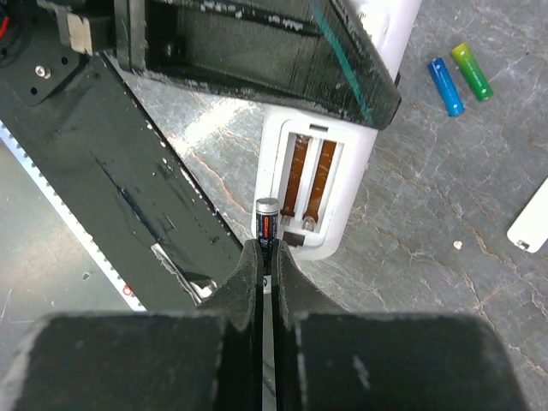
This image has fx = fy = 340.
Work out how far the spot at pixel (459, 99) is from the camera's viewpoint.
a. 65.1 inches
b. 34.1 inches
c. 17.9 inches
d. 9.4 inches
d.
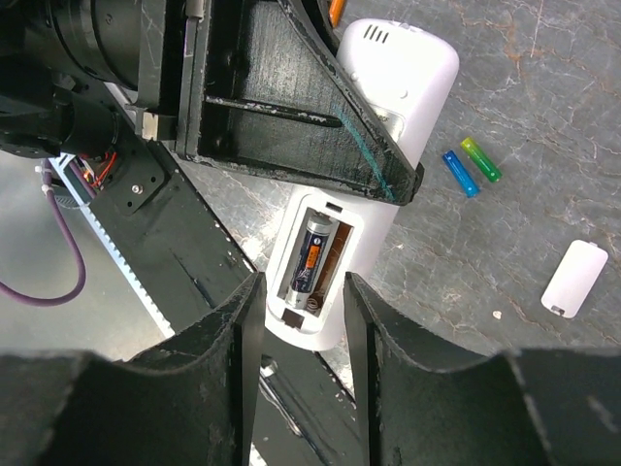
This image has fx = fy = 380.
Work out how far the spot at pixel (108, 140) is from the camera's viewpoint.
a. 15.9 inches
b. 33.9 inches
a.
